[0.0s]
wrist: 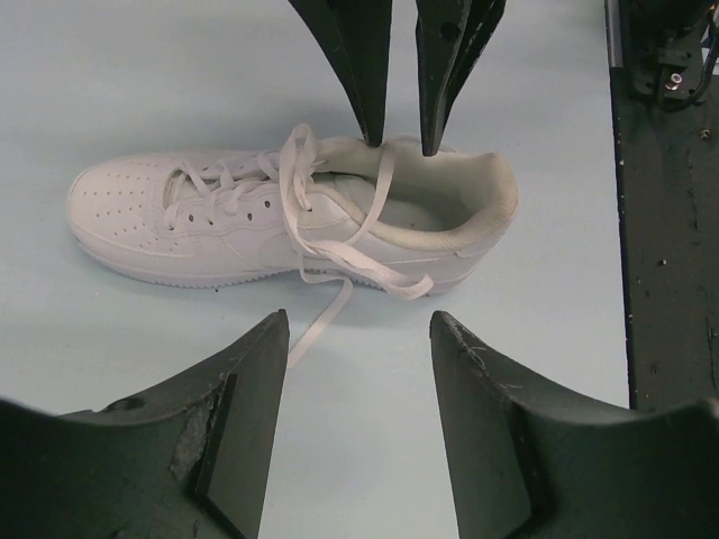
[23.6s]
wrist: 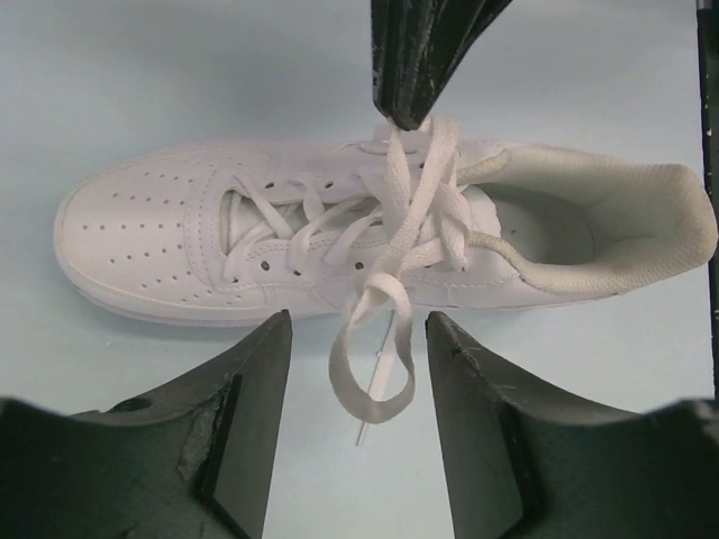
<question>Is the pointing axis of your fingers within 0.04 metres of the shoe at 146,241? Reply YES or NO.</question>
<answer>NO.</answer>
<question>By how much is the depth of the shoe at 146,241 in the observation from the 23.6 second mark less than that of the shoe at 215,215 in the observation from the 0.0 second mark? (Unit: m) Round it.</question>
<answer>0.06</answer>
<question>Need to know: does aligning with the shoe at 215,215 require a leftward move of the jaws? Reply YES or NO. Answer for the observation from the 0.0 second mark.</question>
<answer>YES.</answer>
